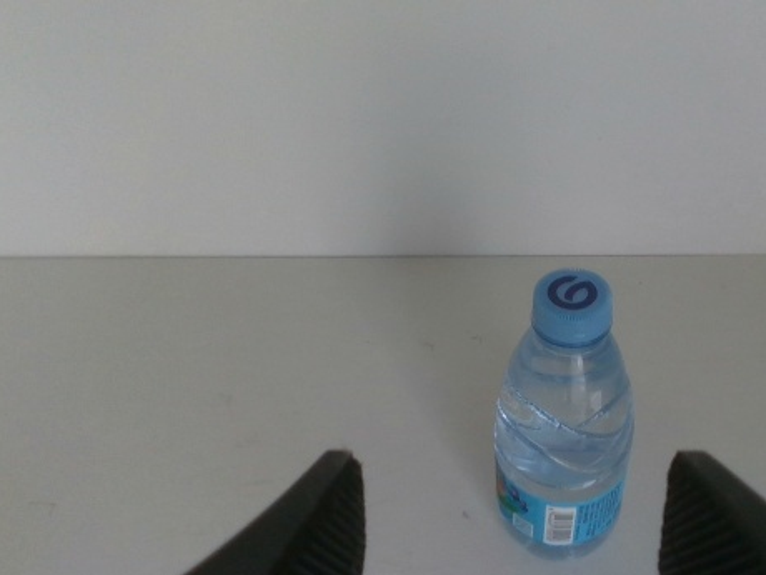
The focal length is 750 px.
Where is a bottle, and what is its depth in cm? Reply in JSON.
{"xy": [563, 424], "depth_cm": 33.1}
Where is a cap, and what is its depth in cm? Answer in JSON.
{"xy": [573, 297], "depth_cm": 30.7}
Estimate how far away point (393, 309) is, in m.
0.53
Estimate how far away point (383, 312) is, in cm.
52.3
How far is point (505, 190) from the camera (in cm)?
52.4
